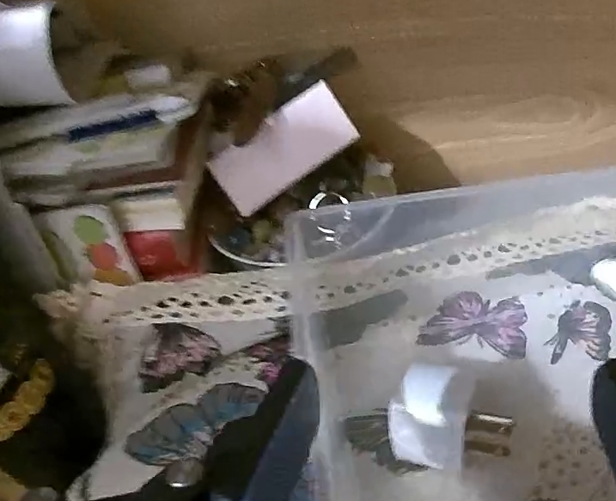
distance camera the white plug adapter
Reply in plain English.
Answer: The camera is 18.5 cm from the white plug adapter.
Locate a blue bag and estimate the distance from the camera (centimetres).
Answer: This image doesn't seem to have a blue bag in it.
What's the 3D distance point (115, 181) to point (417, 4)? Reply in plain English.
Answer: Just about 19.6 cm.
